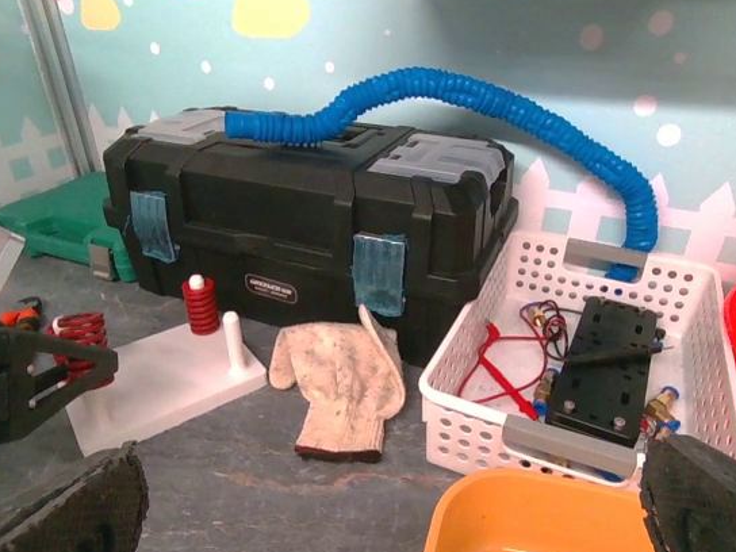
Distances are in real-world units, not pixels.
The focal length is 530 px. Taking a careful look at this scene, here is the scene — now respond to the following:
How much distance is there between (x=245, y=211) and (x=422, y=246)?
174 mm

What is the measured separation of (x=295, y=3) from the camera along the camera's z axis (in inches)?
23.21

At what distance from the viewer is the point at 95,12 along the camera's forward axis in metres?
0.705

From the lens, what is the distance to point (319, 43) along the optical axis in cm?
59.9

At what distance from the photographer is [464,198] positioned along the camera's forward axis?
1.352 ft

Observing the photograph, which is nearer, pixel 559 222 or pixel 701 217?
pixel 701 217

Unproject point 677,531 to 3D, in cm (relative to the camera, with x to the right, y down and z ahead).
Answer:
(5.1, 4.2, 8.5)

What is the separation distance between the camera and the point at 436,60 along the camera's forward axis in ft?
1.822

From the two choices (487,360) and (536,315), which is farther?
(536,315)

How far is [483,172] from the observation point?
0.444 metres

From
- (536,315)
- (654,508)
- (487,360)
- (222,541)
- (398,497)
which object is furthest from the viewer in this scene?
(536,315)

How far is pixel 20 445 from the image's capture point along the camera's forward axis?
416 millimetres

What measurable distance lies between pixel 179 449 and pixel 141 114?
1.727 feet

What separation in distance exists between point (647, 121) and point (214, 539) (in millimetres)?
517

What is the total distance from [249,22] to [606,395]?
1.820 feet

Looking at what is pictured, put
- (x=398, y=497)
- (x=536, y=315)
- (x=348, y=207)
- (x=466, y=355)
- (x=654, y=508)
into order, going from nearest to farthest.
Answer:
(x=654, y=508) → (x=398, y=497) → (x=348, y=207) → (x=466, y=355) → (x=536, y=315)

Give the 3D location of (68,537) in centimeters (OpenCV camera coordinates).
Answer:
(-4.4, 3.9, 7.6)

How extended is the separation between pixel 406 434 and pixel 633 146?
1.170ft

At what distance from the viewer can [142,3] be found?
2.194 feet

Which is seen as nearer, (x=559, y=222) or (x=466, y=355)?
(x=466, y=355)

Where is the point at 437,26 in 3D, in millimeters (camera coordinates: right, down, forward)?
(71, -255, 541)

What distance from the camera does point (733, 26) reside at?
1.458 feet

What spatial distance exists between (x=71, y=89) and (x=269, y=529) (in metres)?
0.703
